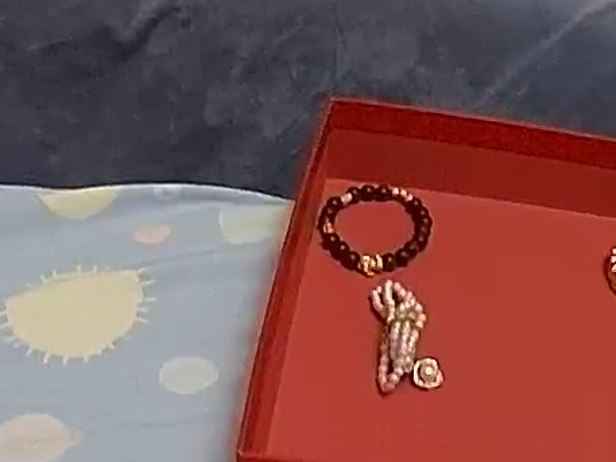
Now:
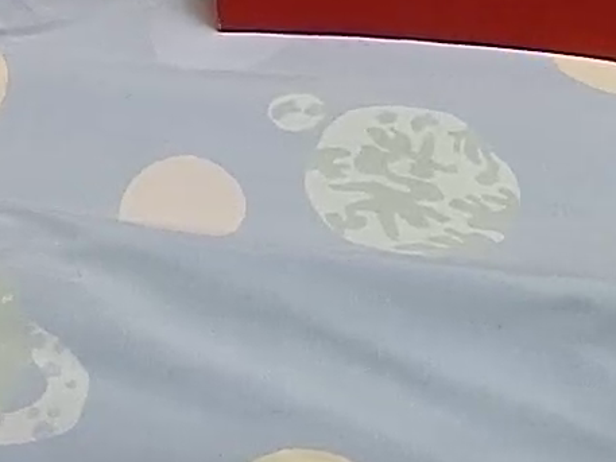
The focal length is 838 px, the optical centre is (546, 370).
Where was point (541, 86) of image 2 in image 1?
out of view
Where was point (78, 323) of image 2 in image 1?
out of view
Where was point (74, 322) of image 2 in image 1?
out of view
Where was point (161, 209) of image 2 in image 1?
out of view
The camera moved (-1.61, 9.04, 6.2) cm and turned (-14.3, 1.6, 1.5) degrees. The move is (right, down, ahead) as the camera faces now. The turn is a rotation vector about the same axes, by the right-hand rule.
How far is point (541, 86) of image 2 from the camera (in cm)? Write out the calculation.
In image 1: out of view, so can't triangulate
Depth by eye: about 22.6 cm
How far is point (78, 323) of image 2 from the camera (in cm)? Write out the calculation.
In image 1: out of view, so can't triangulate
Depth by eye: about 15.0 cm
